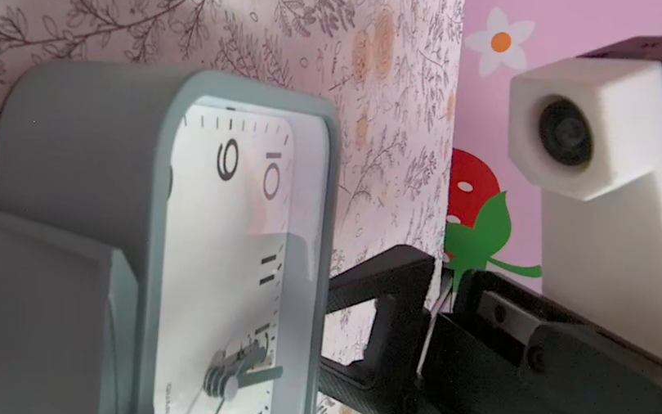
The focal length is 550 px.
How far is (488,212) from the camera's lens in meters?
0.634

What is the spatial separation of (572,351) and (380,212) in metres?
0.212

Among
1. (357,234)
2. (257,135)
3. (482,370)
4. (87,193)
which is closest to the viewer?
(87,193)

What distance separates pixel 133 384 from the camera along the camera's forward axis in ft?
0.296

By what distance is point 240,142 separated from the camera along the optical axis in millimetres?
150

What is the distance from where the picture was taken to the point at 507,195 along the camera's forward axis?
2.045 ft

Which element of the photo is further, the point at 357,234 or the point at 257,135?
the point at 357,234

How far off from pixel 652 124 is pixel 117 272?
126 mm

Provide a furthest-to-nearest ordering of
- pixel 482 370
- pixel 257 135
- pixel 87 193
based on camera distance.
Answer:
pixel 482 370, pixel 257 135, pixel 87 193

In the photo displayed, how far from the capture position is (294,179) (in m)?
0.178

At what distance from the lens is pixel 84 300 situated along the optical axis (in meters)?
0.087

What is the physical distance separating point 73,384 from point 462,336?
14.5cm

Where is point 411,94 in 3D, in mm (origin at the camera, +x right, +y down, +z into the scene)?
(52, -75, 409)

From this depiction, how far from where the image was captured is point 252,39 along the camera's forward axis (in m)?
0.196

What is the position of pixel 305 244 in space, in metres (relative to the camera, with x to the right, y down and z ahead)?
(-0.011, 0.011, 0.183)

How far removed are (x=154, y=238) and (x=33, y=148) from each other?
33 mm

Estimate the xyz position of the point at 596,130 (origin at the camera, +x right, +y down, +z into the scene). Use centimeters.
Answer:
(5.9, -1.7, 14.4)

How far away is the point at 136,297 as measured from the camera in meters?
0.090

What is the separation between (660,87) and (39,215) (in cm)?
14.1

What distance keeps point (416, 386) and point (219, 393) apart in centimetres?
8.4

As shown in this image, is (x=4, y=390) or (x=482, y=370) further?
(x=482, y=370)

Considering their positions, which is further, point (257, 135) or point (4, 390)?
point (257, 135)

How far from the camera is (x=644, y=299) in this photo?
160mm
